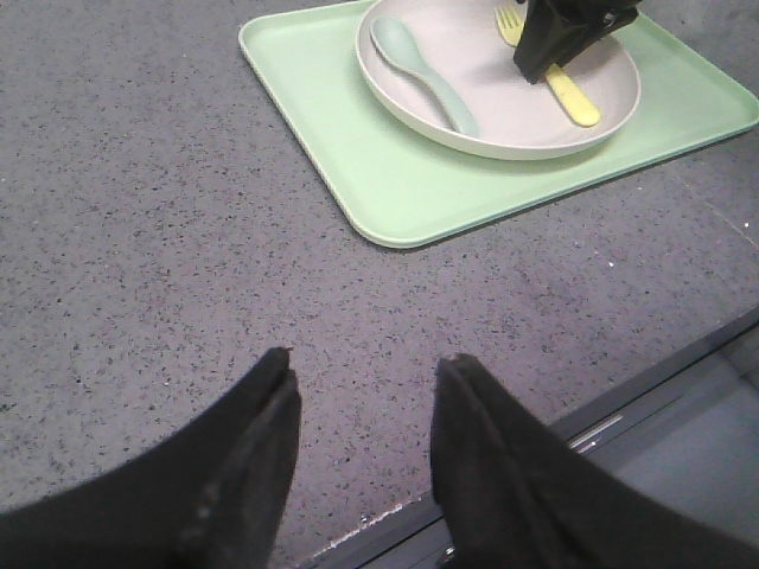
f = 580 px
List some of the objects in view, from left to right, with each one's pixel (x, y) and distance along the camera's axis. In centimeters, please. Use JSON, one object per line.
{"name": "green spoon", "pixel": [393, 39], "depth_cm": 48.8}
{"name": "green tray", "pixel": [396, 186], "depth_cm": 39.9}

